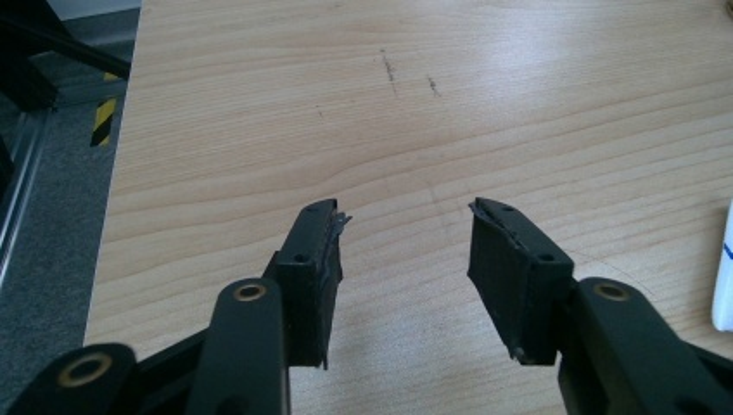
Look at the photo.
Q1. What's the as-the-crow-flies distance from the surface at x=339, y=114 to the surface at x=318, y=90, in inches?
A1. 0.9 in

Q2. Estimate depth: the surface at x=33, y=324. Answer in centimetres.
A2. 77.0 cm

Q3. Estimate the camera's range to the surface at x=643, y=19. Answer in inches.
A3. 9.0 in

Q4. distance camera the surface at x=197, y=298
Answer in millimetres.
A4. 148 mm

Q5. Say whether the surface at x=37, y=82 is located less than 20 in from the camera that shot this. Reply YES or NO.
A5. NO

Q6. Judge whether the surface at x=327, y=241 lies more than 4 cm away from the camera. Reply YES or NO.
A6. YES

